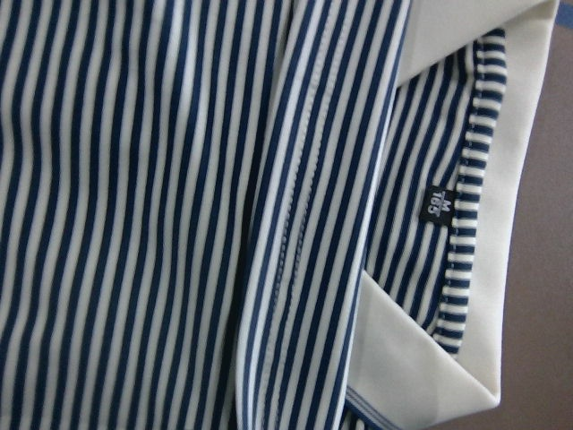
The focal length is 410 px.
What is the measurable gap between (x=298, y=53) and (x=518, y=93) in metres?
0.089

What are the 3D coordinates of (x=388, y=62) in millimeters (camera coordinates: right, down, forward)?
(36, -54, 146)

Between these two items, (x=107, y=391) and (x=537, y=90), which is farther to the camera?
(x=537, y=90)

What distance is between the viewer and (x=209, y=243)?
0.468 ft

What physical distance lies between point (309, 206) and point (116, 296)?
0.239 feet

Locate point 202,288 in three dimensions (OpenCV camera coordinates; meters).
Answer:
(-0.030, 0.026, 0.144)

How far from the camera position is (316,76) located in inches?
5.73

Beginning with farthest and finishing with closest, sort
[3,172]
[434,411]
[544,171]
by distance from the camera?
[544,171] > [434,411] > [3,172]

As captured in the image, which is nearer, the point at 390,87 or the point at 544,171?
the point at 390,87

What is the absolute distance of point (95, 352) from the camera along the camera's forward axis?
0.458ft

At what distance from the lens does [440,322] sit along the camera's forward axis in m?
0.162

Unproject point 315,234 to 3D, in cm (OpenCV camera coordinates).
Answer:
(1.0, 0.7, 14.6)

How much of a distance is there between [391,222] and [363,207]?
0.86 inches

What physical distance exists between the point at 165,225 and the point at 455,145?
0.371 ft

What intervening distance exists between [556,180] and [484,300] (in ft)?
0.210

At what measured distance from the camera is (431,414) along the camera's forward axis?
0.156 meters

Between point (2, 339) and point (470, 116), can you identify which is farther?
point (470, 116)

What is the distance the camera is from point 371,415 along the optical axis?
0.154 metres

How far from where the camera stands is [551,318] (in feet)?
0.595

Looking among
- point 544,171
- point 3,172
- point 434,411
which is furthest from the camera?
point 544,171

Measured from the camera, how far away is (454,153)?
0.528ft

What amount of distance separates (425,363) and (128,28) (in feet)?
0.516

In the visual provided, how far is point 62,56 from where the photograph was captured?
0.133 meters
